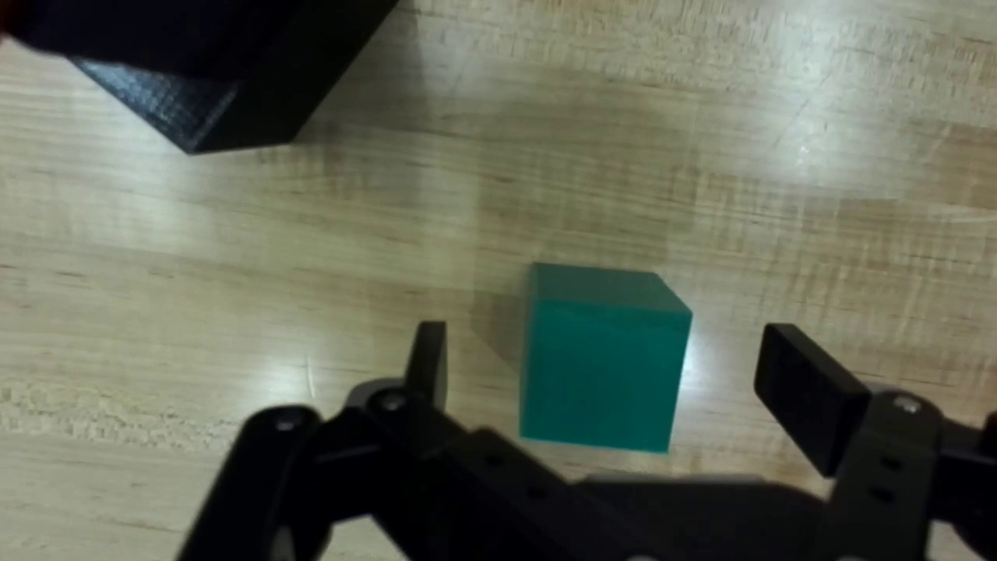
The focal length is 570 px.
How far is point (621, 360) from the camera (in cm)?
16.2
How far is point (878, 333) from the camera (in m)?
0.213
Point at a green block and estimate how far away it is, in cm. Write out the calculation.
Position in the image: (607, 318)
Edge pixels: (523, 349), (682, 365)
Size in pixels = √((682 - 523)² + (365 - 349)²) = 160 px
Actual size ≈ 4.5 cm
Distance = focal length · actual size / size in pixels = 570 · 4.5 / 160 = 16.0 cm
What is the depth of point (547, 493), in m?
0.082
